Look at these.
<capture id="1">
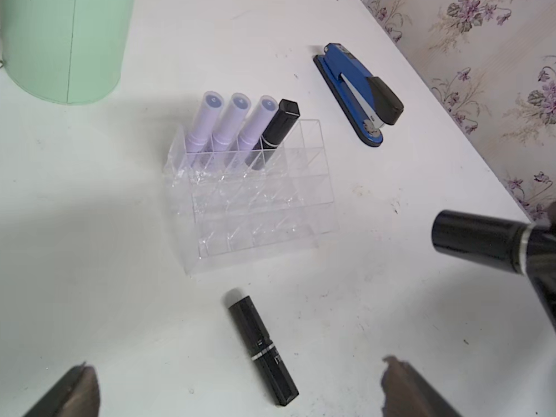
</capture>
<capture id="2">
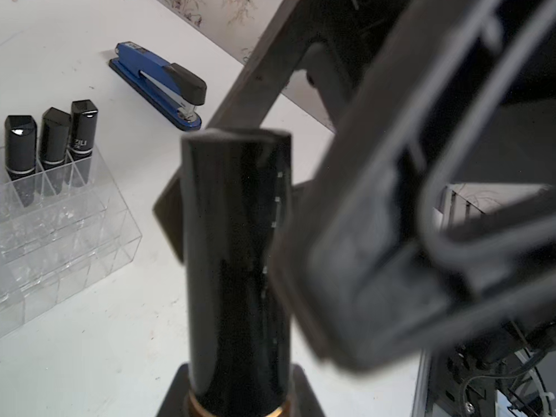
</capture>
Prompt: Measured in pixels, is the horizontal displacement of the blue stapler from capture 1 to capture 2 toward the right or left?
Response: left

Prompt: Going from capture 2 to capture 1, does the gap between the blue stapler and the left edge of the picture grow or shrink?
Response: grow

